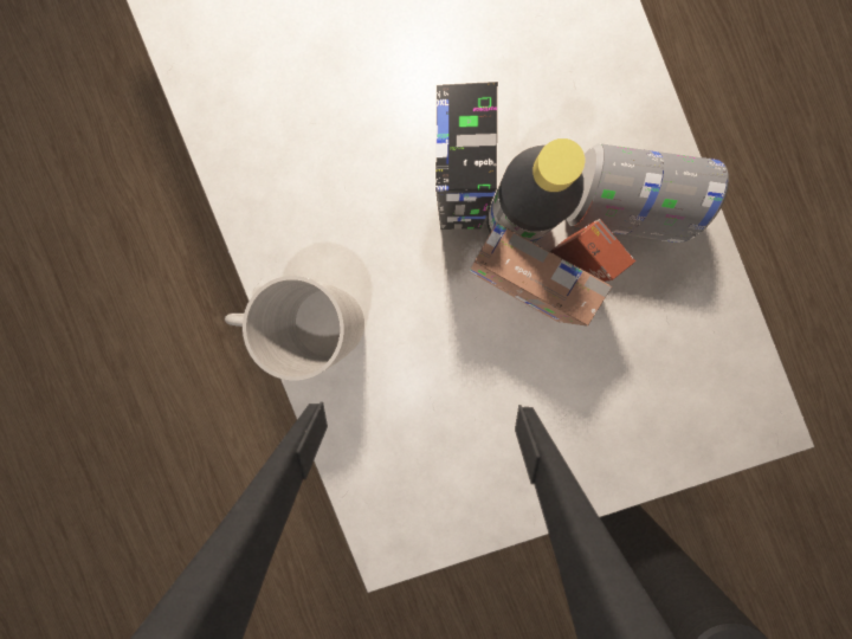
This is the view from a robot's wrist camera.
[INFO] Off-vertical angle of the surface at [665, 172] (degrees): 79 degrees
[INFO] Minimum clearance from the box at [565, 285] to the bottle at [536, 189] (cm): 0.3 cm
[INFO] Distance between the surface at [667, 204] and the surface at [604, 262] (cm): 7.8 cm
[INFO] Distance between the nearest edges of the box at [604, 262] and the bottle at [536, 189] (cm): 1.8 cm
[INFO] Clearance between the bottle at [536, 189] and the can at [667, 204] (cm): 1.5 cm
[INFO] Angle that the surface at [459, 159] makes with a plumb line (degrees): 90 degrees
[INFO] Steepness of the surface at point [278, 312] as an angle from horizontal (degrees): 86 degrees
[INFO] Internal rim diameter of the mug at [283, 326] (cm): 8.7 cm
